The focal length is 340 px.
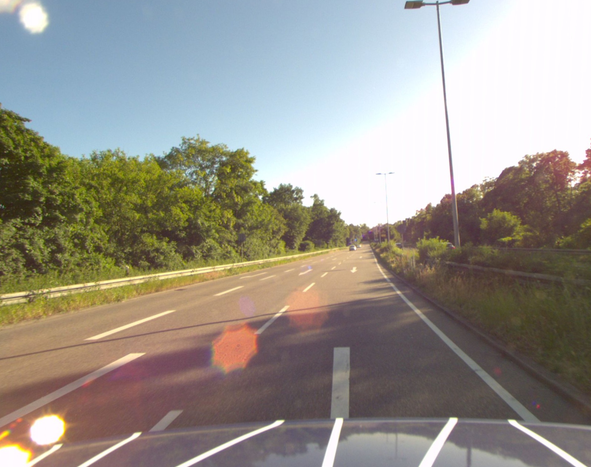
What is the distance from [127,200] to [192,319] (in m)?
17.3

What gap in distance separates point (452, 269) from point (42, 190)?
16.5 meters

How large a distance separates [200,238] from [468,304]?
25.9 m

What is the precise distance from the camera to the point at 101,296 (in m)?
12.6

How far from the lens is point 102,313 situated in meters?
11.6

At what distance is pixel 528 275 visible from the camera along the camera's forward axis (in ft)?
21.7

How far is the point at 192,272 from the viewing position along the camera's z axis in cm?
1964

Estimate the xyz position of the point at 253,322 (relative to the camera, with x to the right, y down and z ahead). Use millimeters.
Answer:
(-916, 2100, 8019)

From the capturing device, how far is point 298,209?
6160cm

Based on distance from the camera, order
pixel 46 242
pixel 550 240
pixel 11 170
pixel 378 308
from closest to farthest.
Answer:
pixel 378 308 < pixel 11 170 < pixel 46 242 < pixel 550 240

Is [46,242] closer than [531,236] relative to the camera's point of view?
Yes

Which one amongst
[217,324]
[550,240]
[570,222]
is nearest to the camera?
[217,324]

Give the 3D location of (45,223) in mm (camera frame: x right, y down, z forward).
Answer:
(-10636, -365, 16332)

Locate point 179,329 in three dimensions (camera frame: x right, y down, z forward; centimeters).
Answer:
(-254, 218, 792)

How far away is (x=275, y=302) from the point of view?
11.0 metres

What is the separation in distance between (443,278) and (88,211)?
56.0ft

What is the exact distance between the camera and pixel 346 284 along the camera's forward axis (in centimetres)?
1432

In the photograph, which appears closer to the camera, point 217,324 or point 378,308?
point 217,324

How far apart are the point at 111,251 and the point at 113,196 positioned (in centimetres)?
379

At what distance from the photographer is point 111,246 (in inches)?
900

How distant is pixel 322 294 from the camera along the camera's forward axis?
11.9m

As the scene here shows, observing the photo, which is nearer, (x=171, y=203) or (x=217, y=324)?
(x=217, y=324)

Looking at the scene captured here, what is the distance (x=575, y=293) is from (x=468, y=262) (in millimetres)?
5322
